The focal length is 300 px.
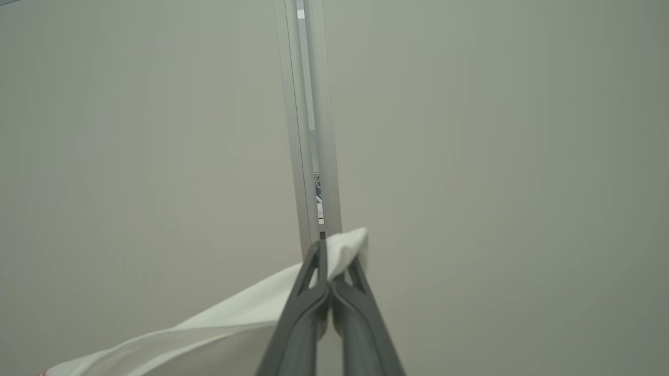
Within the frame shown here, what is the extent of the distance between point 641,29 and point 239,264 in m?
0.739

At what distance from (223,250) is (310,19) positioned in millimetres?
432

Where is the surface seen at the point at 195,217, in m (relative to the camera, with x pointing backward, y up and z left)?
(-0.571, -0.058, 0.268)

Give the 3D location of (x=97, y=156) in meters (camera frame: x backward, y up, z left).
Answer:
(-0.601, 0.065, 0.480)

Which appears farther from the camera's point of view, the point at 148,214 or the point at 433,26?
the point at 148,214

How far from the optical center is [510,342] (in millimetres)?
482

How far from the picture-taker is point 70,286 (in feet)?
2.012

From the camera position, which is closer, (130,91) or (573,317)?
(573,317)

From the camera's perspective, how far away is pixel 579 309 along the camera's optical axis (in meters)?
0.464

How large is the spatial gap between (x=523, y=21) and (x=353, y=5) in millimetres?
259

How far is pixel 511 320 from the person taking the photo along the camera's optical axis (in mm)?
483

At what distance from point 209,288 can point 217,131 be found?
30.0 centimetres

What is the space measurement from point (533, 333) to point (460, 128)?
0.359 metres

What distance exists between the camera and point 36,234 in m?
0.625

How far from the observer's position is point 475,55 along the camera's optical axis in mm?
490

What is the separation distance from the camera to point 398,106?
51.6 cm

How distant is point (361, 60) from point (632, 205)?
18.76 inches

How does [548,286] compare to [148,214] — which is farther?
[148,214]

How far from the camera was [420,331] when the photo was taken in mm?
510

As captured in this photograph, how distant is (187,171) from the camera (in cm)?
57.2

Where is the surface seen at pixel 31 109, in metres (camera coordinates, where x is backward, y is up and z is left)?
(-0.622, 0.169, 0.643)
